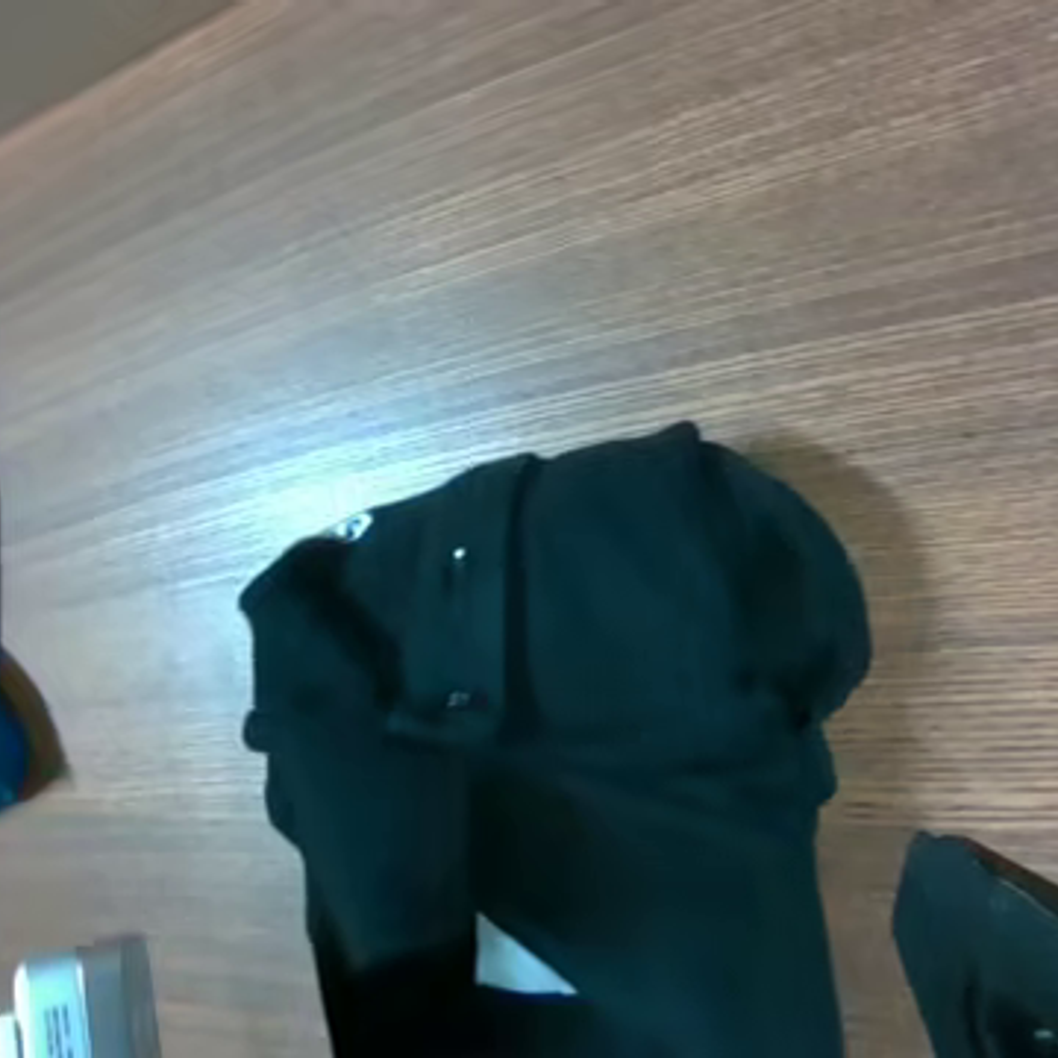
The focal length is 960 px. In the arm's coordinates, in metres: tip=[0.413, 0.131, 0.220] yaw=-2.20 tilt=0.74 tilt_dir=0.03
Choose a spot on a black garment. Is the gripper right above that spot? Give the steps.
Black garment: at (559, 662)
Spot straight below the gripper: (811, 735)
Error right in the image ≈ -0.066 m
Error up in the image ≈ 0.020 m
Image right, in the arm's axes = (cos(yaw), sin(yaw)) = (cos(-2.20), sin(-2.20)) = (-0.589, -0.808)
Image up, in the arm's axes = (-sin(yaw), cos(yaw)) = (0.808, -0.589)
Move = error right × image right + error up × image up = -0.066 × (-0.589, -0.808) + 0.020 × (0.808, -0.589) = (0.055, 0.042) m
New position = tip + move = (0.413, 0.131) + (0.055, 0.042) = (0.468, 0.173) m
Length of the move = √(0.055² + 0.042²) = 0.069 m
Lined up (within 0.02 m)? 0.069 ≥ 0.02, so no
